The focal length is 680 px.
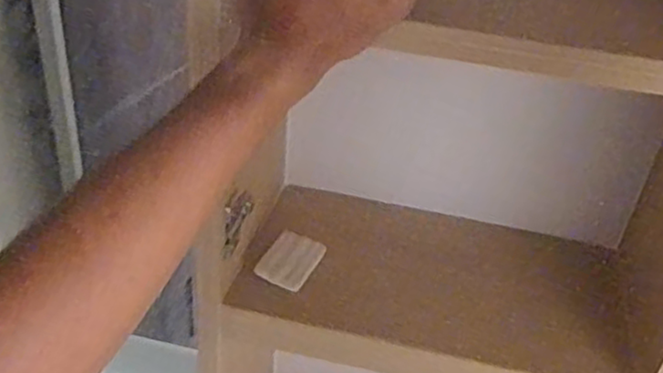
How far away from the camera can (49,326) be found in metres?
0.28

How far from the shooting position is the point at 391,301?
66.1 cm

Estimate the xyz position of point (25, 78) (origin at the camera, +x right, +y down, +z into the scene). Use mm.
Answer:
(-679, -235, 1536)

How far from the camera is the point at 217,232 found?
1.790 ft

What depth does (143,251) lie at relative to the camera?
1.040 ft

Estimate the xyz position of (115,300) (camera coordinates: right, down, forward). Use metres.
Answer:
(-0.098, 0.052, 0.308)

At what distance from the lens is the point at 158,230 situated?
0.33 meters

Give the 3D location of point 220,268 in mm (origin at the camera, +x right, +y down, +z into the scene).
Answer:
(-92, 69, 562)

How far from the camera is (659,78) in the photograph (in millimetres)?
435

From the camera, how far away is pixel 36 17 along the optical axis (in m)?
1.43

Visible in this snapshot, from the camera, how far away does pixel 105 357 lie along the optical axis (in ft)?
1.03

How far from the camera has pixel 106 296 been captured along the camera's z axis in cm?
30.2
